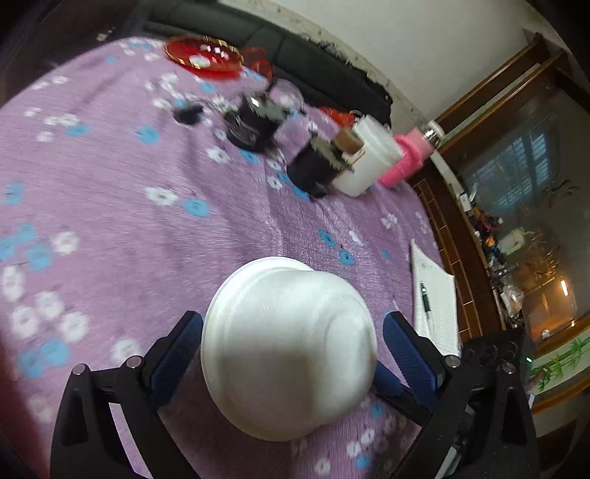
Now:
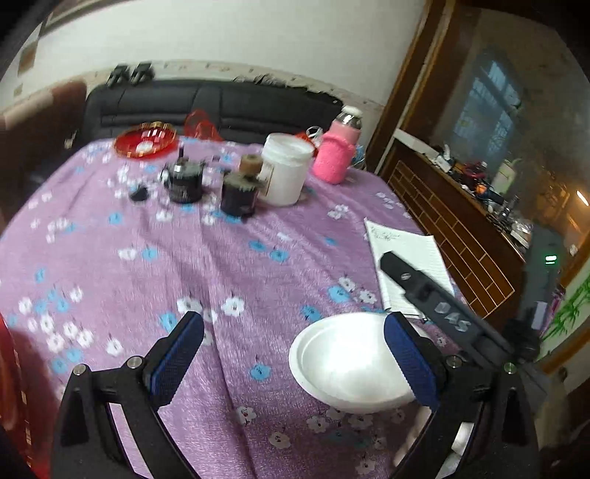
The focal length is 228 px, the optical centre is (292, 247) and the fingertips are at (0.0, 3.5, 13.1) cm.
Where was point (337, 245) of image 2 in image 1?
[389, 260]
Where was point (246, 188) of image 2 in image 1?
[335, 166]
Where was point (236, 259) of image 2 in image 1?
[306, 250]
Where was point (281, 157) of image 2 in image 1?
[380, 150]
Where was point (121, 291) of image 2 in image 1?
[142, 258]
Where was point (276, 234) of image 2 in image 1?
[348, 231]
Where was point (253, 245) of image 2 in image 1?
[323, 236]
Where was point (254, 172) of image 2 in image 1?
[345, 151]
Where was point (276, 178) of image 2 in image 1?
[359, 166]
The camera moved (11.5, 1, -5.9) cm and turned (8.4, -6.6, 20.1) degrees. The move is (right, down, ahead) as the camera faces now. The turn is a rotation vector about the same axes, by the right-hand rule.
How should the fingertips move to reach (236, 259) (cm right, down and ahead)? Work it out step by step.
Same point in image 1: (306, 250)
Lens distortion: small
Without the rotation = (306, 250) rotated by (-8.4, 6.6, -20.1) degrees = (339, 274)
Disparity in x = 339 − 236 = 103 px
Pixels from centre = 339 − 292 = 47 px
Depth = (focal length × move right − pixels from centre × move ahead) ÷ disparity = (228 × 11.5 − 47 × (-5.9)) ÷ 103 = (2622 − (-277.3)) ÷ 103 = 2899.3 ÷ 103 = 28.1 cm
Right of the camera ≈ -7.1 cm
Down from the camera ≈ 1.6 cm
Offset = (right, down, depth) − fingertips = (-7.1, 1.6, 28.1) − (0.0, 3.5, 13.1) = (-7.1, -1.9, 15.0) cm
Would the fingertips close on that exact spot? no
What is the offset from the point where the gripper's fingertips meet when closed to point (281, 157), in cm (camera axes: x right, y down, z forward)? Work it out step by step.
Same point in image 1: (380, 150)
Lens distortion: noticeable, but triangulation still works here
Without the rotation = (380, 150) rotated by (-8.4, 6.6, -20.1) degrees = (372, 156)
Disparity in x = 372 − 281 = 91 px
Pixels from centre = 372 − 292 = 80 px
Depth = (focal length × move right − pixels from centre × move ahead) ÷ disparity = (228 × 11.5 − 80 × (-5.9)) ÷ 91 = (2622 − (-472)) ÷ 91 = 3094 ÷ 91 = 34.0 cm
Right of the camera ≈ -1.7 cm
Down from the camera ≈ -14.3 cm
Offset = (right, down, depth) − fingertips = (-1.7, -14.3, 34.0) − (0.0, 3.5, 13.1) = (-1.7, -17.8, 20.9) cm
Would the fingertips close on that exact spot? no
